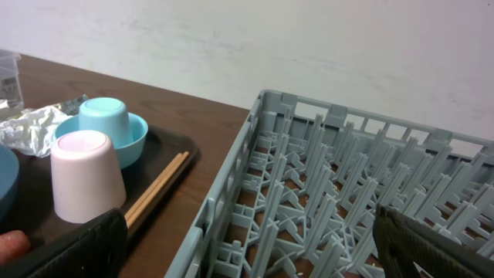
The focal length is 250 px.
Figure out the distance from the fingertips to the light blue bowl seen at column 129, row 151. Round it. About 11 in.
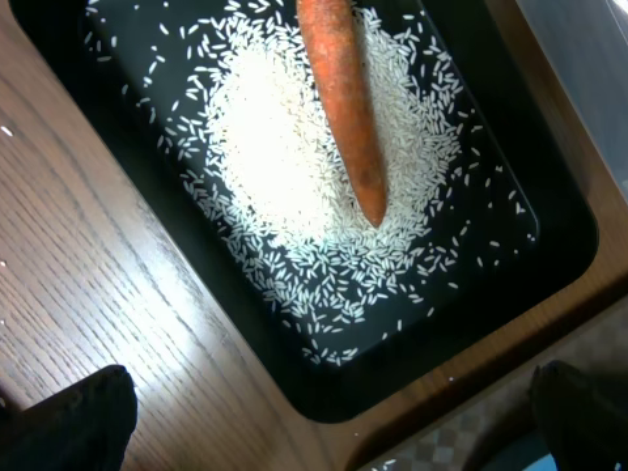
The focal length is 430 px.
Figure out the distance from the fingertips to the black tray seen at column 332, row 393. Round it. About 7 in.
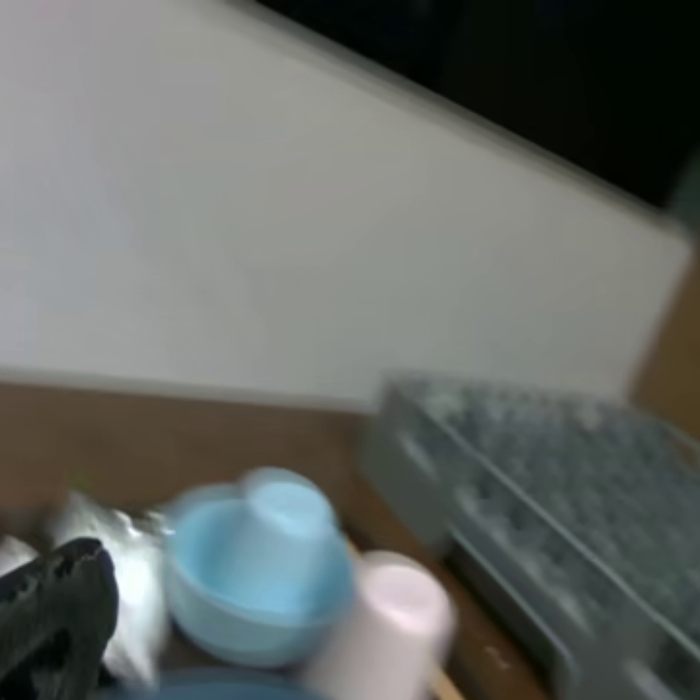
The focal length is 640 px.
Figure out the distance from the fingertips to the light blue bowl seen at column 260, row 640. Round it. About 12 in.
